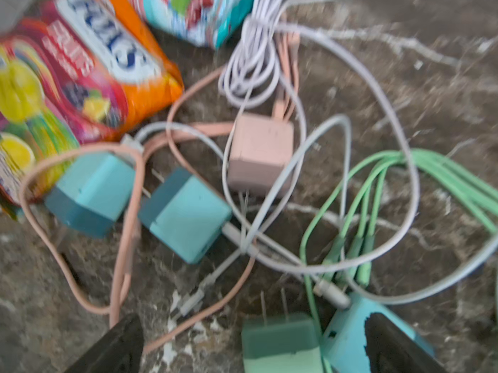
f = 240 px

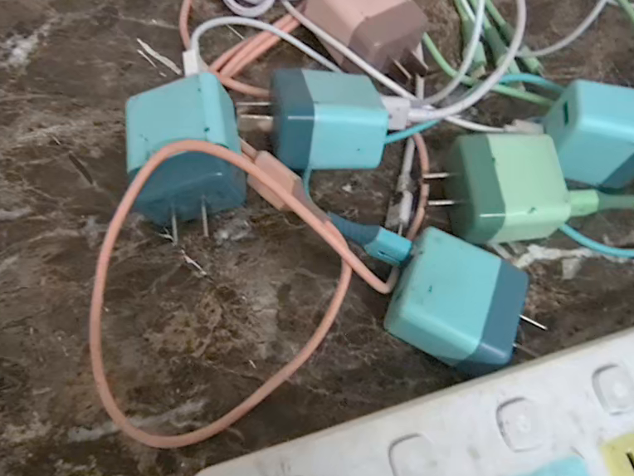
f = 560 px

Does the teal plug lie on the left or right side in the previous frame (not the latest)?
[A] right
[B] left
B
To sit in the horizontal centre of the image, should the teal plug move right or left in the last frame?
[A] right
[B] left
B
